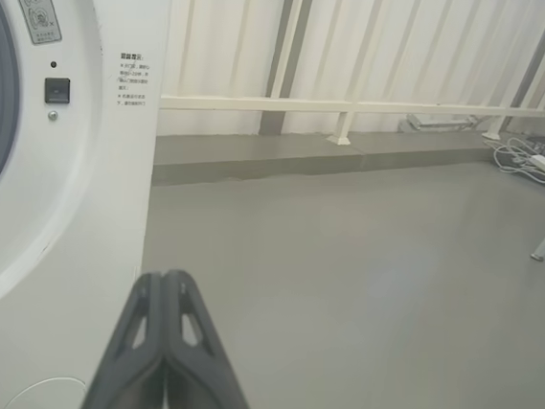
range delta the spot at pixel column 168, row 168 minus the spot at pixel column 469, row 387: 51 cm.
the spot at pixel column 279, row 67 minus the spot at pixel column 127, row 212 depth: 115 cm.
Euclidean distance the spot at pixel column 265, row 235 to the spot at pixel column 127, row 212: 80 cm.
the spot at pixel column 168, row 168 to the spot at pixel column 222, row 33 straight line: 45 cm.
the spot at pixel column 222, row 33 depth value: 144 cm.
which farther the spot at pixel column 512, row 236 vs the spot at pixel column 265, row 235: The spot at pixel column 512, row 236.
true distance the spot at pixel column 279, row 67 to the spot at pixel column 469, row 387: 110 cm.
